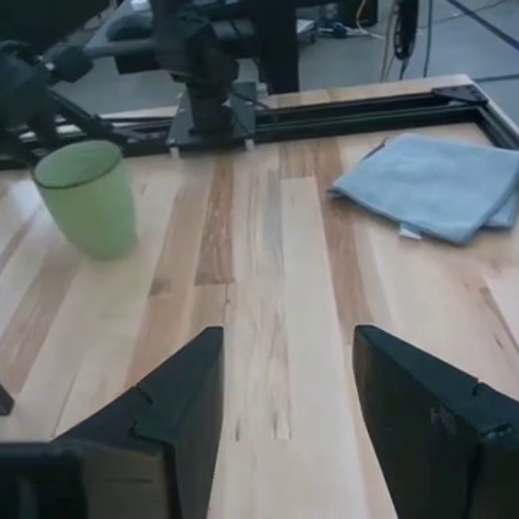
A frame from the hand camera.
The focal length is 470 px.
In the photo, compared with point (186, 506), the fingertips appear higher.
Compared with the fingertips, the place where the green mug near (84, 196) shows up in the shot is higher.
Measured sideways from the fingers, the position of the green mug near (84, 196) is 163 mm left.
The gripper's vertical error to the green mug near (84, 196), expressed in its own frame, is 44 mm down.
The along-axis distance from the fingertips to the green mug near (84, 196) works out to 345 mm.
